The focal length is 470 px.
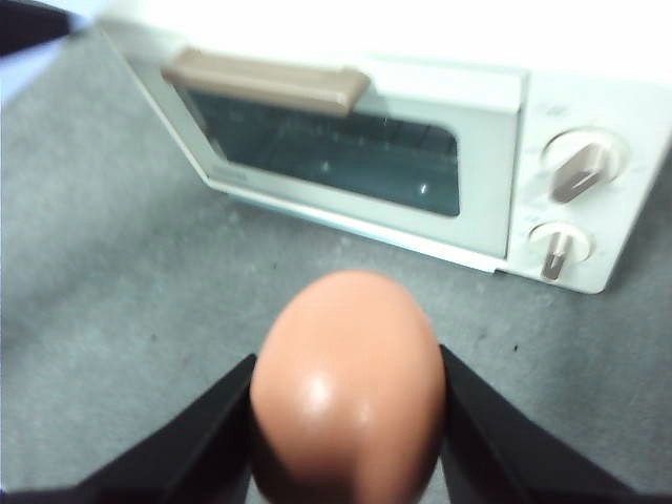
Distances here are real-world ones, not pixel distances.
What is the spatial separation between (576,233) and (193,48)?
0.263 m

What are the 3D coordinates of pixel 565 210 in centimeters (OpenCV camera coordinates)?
(12.5, -2.3, 26.9)

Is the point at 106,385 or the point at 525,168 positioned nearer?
the point at 525,168

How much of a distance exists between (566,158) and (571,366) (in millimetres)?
164

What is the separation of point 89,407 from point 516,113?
393 mm

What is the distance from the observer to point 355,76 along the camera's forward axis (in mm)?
253

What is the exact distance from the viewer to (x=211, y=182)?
46.6cm

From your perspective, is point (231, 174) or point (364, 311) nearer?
point (364, 311)

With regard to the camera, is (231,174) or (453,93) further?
(231,174)

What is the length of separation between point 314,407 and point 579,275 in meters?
0.279

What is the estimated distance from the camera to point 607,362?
325 mm

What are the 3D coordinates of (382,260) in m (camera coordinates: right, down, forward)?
(0.034, 0.009, 0.413)

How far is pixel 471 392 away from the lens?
0.095m

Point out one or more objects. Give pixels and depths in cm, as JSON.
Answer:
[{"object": "reddish-brown egg", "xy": [347, 383], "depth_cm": 8.4}]

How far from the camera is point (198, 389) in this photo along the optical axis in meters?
0.385

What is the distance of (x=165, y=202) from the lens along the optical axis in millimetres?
518

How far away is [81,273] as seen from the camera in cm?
48.6

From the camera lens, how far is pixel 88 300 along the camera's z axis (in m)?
0.463
